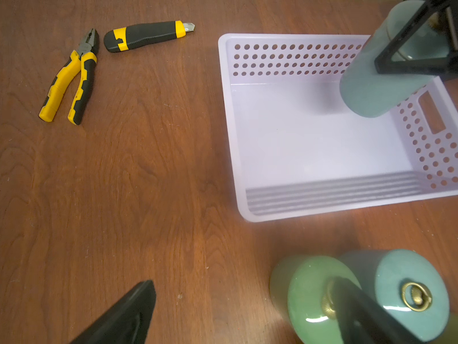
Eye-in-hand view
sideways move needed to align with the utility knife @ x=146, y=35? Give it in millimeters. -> left by 177 millimeters
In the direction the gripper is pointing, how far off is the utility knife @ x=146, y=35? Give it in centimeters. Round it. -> 35 centimeters
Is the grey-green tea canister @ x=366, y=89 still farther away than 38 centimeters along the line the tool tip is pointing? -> no
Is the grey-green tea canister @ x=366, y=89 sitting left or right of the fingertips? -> right
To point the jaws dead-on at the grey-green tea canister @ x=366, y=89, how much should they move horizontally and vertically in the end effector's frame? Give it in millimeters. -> right by 145 millimeters and up by 71 millimeters
